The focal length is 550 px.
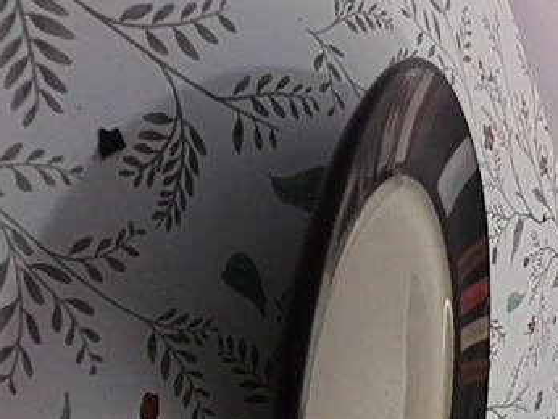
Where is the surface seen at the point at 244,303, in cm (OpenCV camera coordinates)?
(-1.1, 2.8, 16.3)

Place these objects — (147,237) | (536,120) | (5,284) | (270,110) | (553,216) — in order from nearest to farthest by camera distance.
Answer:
(5,284), (147,237), (270,110), (536,120), (553,216)

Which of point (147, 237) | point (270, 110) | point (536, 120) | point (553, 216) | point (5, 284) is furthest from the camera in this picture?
point (553, 216)

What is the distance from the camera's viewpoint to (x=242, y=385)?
0.16 m

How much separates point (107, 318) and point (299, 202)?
7.5 centimetres

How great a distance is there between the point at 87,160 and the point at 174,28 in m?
0.04

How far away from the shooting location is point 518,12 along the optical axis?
316 millimetres

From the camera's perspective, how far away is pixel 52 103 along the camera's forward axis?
0.12 meters

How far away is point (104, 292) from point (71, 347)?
16mm

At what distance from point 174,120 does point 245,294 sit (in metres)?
0.06

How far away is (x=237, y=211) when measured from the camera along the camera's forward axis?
0.16 meters

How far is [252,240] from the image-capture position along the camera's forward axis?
16.6 cm

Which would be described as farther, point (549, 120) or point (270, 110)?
point (549, 120)

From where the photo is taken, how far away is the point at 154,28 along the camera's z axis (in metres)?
0.14

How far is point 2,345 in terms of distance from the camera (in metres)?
0.11

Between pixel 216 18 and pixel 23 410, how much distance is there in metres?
0.12

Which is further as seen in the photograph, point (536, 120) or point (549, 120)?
point (549, 120)

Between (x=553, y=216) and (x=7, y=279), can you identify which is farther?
(x=553, y=216)

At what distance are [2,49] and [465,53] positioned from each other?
21.9cm

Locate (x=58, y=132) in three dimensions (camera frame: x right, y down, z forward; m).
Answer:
(-0.052, -0.018, 0.123)

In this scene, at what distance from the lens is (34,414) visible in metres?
0.12

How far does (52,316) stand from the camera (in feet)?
0.40

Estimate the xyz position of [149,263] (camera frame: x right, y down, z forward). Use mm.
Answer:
(-34, 14, 141)
